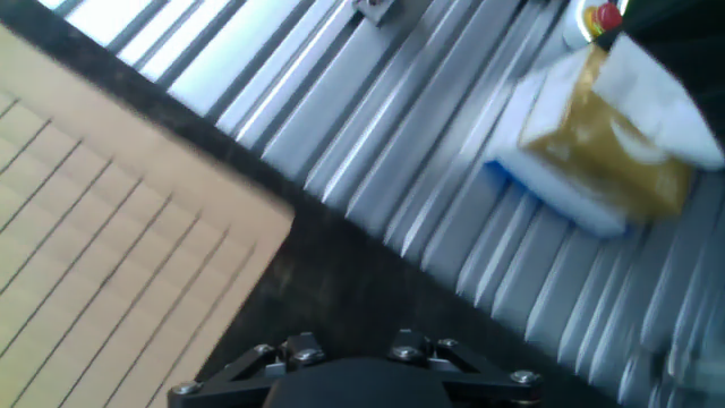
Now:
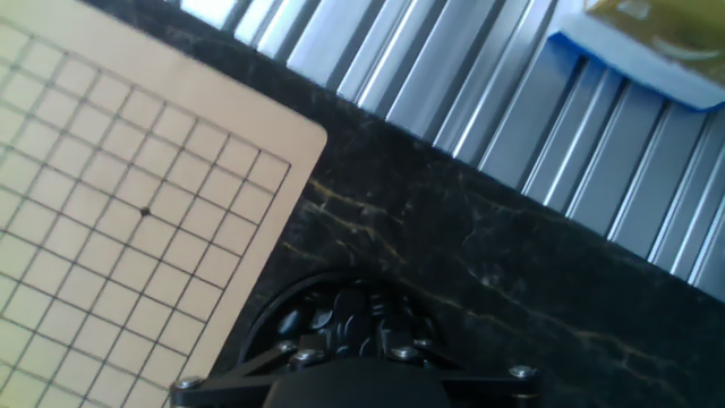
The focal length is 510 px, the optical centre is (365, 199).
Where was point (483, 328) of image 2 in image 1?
out of view
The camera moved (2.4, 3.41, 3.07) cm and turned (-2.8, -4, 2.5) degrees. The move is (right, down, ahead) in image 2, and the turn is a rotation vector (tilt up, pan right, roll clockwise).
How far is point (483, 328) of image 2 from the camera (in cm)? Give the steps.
Match in image 1: out of view, so can't triangulate
Estimated depth ≈ 37.4 cm
